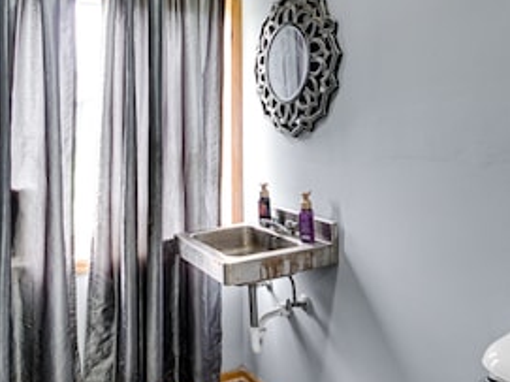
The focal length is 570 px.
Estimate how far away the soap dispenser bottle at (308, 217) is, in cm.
227.0
